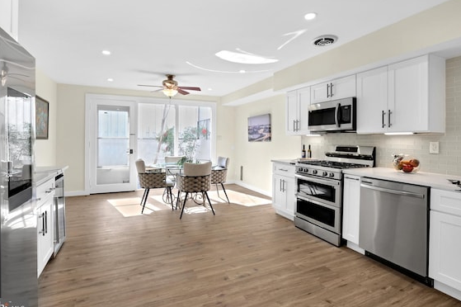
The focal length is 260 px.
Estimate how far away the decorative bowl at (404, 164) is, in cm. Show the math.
Edge pixels: (393, 159), (418, 168)
Real size ≈ 30.4 cm
Apparent size = √((418 − 393)² + (168 − 159)²) = 27 px
Distance from the camera = focal length × real size ÷ apparent size = 260 × 30.4 ÷ 27 = 292.7 cm
